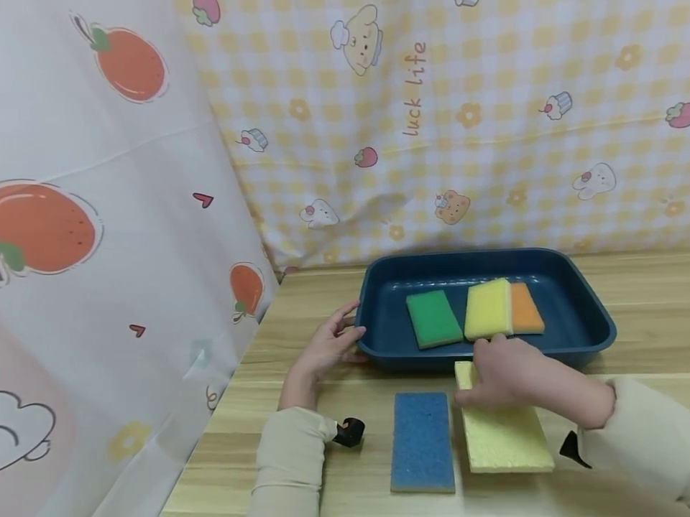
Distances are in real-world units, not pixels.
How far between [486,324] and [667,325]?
27.9 centimetres

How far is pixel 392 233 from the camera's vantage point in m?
0.655

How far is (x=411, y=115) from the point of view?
0.527m

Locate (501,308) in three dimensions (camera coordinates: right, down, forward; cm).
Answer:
(24.1, 8.7, 49.0)

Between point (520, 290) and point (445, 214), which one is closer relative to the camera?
point (520, 290)

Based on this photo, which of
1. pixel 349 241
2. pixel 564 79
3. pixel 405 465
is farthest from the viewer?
pixel 349 241

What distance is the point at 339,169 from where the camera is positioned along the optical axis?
22.07 inches

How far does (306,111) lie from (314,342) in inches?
14.53

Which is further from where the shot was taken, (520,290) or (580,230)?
(580,230)

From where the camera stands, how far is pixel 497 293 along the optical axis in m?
0.515

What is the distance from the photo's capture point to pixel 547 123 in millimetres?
469

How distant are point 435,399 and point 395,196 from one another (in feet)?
1.238

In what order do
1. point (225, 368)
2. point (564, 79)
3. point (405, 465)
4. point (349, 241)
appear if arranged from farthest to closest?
point (349, 241) > point (225, 368) > point (564, 79) > point (405, 465)

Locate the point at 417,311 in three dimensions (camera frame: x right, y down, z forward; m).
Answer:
(0.123, 0.100, 0.559)

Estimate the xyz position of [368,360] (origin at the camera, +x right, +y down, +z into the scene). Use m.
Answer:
(0.036, 0.171, 0.506)

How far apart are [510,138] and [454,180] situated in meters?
0.113

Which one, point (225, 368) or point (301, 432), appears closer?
point (301, 432)

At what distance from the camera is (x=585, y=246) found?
0.599 m

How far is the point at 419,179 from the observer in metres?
0.584

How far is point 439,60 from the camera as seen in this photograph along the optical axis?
1.540 feet

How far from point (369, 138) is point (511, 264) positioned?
0.347m

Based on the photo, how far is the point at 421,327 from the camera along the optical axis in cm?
52.6

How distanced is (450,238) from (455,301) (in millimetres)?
138
